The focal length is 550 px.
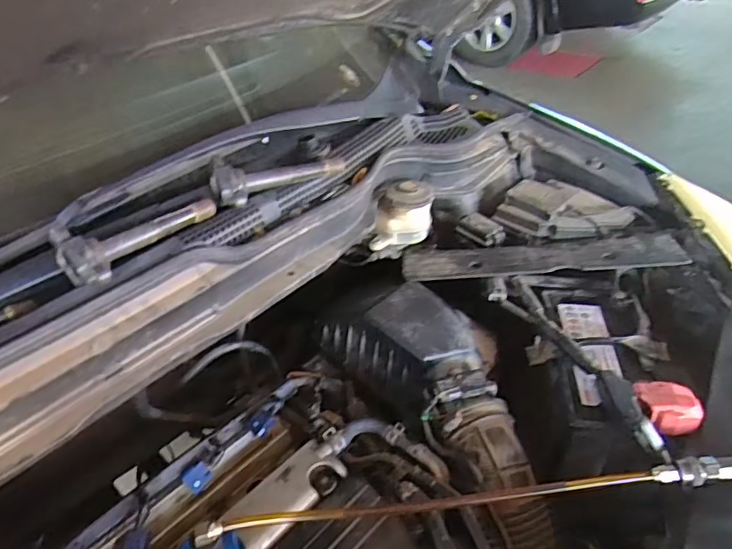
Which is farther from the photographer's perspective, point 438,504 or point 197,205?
point 197,205

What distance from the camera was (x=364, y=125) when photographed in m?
0.836

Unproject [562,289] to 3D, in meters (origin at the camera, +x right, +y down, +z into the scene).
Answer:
(0.290, 0.022, 0.809)

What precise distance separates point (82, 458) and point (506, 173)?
36.46 inches

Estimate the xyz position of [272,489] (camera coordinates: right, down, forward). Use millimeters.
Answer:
(-105, 242, 616)

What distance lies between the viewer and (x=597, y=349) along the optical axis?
0.707 metres

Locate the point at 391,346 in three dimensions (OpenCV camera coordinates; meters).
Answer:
(0.033, 0.095, 0.727)

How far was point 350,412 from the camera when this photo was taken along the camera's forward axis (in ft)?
2.514

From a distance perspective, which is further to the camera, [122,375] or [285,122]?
[285,122]

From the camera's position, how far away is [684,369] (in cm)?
77.5

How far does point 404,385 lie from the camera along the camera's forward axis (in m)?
0.735

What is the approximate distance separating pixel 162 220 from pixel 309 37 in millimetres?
512

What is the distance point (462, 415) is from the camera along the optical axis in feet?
2.086

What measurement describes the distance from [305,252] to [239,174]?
141 millimetres

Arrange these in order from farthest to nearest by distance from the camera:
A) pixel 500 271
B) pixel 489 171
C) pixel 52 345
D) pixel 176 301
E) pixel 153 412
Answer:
pixel 489 171 → pixel 500 271 → pixel 153 412 → pixel 176 301 → pixel 52 345

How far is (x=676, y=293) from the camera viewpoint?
0.778 meters

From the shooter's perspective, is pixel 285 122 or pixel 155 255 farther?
pixel 285 122

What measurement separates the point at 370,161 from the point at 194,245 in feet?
1.000

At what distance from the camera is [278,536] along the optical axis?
22.75 inches

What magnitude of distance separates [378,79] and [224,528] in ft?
2.538

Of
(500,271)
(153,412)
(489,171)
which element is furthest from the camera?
(489,171)

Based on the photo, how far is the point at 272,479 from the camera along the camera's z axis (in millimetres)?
625

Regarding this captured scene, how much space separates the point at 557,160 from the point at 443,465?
1.938 feet
